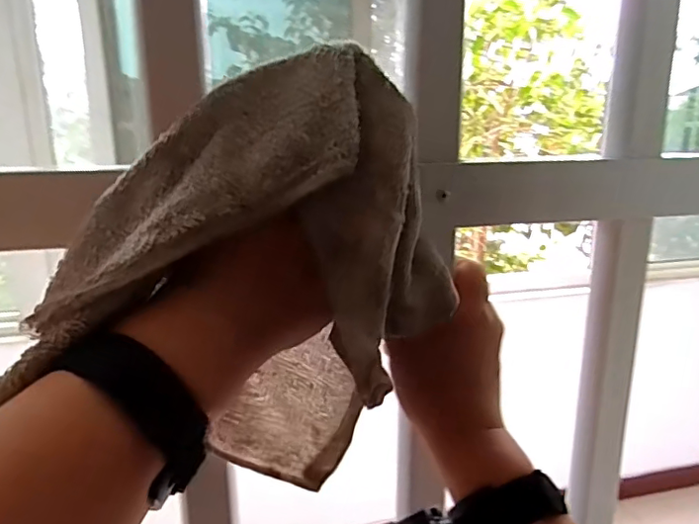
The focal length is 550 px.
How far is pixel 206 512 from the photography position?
1.072 ft

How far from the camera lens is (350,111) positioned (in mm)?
262

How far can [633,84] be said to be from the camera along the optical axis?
0.33m

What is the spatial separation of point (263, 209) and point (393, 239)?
62mm

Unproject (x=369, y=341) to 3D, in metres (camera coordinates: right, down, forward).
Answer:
(0.009, 0.036, 0.246)

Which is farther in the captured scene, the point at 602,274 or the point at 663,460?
the point at 663,460

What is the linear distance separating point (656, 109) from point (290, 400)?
28.4cm

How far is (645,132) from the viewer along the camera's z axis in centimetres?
33.7

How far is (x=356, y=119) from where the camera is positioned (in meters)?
0.26

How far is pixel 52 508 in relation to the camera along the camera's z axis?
0.17m

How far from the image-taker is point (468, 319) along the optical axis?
0.31 metres

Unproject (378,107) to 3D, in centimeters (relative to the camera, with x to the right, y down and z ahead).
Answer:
(1.4, -7.7, 27.3)

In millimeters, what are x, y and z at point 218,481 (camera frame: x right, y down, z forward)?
(-77, 128, 323)

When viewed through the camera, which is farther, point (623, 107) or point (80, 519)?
point (623, 107)

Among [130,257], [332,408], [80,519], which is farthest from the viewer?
[332,408]

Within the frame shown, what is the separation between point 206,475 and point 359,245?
0.560 ft

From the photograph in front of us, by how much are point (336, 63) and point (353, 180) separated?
5.9 cm

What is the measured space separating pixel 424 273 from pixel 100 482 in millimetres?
168

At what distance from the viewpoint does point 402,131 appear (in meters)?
0.27

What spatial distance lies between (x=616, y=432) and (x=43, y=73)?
1.61 m

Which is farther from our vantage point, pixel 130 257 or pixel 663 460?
pixel 663 460

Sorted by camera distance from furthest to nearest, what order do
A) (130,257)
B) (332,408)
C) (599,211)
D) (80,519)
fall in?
1. (599,211)
2. (332,408)
3. (130,257)
4. (80,519)

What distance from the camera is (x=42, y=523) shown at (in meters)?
0.17
